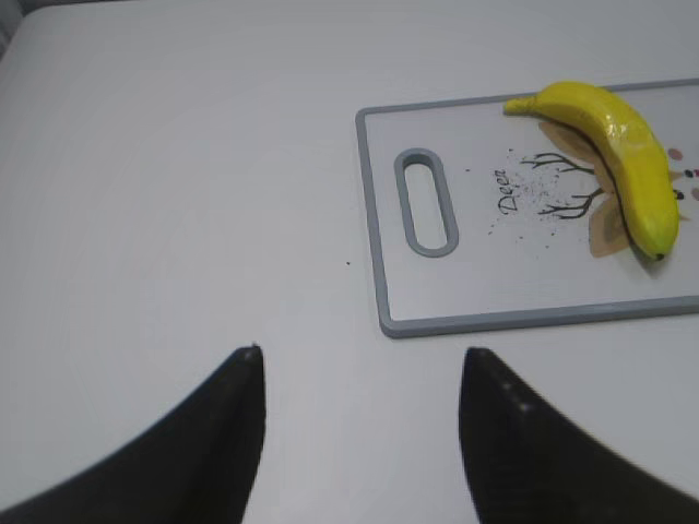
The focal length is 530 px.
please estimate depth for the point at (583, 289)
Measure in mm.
around 374 mm
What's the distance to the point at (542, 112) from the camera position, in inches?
around 18.3 in
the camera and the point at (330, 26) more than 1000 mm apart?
nope
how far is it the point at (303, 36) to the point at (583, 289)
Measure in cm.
around 38.3 cm
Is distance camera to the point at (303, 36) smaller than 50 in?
yep
